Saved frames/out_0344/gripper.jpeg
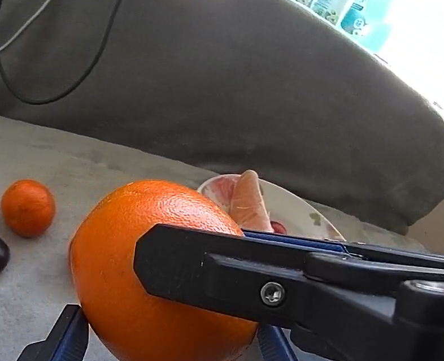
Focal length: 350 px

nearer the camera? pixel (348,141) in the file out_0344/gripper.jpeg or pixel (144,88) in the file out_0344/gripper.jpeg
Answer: pixel (144,88) in the file out_0344/gripper.jpeg
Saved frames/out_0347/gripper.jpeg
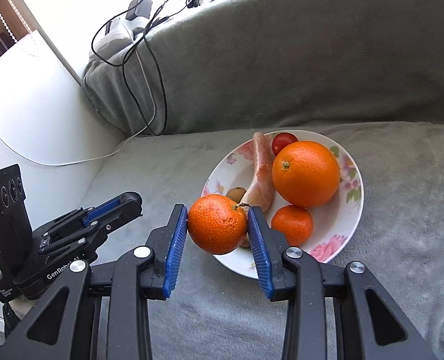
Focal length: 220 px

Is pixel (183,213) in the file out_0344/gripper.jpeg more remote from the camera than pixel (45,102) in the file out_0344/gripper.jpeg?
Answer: no
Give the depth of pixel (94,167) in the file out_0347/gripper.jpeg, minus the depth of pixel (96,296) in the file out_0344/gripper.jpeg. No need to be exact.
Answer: 382 millimetres
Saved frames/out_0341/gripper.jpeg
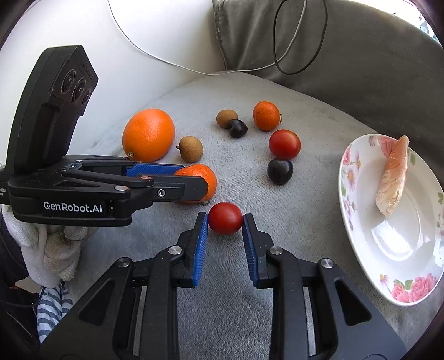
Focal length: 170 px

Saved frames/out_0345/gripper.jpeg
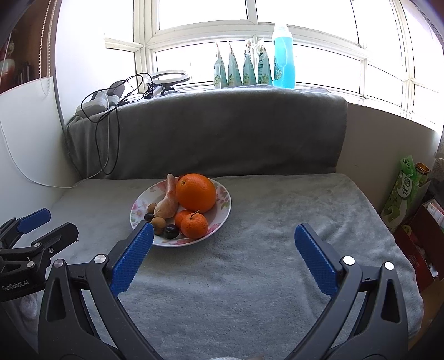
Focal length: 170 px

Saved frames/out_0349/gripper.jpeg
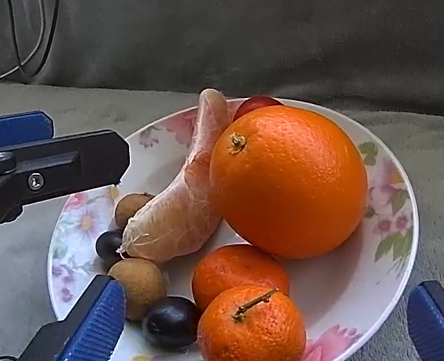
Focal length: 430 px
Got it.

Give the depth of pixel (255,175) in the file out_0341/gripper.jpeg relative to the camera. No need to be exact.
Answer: 165 millimetres
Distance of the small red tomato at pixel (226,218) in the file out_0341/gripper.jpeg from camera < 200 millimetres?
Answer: yes
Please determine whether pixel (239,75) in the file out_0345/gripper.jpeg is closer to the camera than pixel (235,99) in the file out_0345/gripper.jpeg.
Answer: no
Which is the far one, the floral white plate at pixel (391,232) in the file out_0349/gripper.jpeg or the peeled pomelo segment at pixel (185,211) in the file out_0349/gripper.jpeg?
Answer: the peeled pomelo segment
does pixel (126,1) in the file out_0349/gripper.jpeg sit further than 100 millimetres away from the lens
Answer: yes
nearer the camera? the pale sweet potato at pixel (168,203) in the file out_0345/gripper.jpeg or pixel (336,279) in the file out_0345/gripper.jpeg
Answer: pixel (336,279) in the file out_0345/gripper.jpeg
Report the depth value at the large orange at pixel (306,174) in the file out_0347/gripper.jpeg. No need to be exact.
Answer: 171 millimetres
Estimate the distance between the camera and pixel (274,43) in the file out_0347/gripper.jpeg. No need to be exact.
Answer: 221 millimetres
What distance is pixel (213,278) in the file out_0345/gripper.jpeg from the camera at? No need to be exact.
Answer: 193 millimetres
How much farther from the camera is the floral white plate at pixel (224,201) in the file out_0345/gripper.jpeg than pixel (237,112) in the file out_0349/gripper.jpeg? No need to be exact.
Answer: 61 millimetres
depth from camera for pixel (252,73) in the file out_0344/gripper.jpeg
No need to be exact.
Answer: 332 millimetres
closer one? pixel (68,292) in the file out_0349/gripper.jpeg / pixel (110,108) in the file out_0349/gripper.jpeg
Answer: pixel (68,292) in the file out_0349/gripper.jpeg
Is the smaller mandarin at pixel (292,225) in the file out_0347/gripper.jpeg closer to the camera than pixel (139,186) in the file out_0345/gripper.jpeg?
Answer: yes
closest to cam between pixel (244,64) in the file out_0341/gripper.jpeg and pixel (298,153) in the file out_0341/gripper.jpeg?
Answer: pixel (298,153) in the file out_0341/gripper.jpeg
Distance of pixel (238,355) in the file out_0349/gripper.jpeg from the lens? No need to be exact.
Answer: 125 millimetres
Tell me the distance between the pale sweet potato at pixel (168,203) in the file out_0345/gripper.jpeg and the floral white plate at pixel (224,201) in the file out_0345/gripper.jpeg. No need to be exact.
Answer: 98 millimetres
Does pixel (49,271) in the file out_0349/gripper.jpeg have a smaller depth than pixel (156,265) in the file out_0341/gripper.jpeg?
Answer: no
